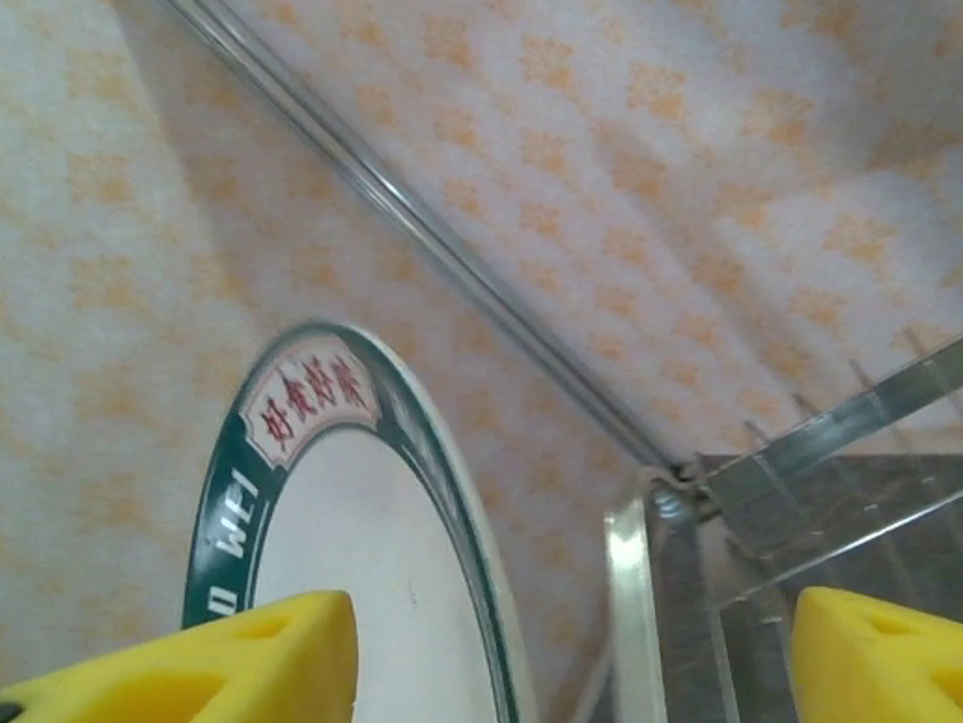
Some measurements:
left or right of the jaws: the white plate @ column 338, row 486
The answer is left.

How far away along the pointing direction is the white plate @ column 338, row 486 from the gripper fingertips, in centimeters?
Looks like 8.4 cm.

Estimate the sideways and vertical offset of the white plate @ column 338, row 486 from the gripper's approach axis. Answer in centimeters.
It's 6.1 cm left and 4.1 cm down.

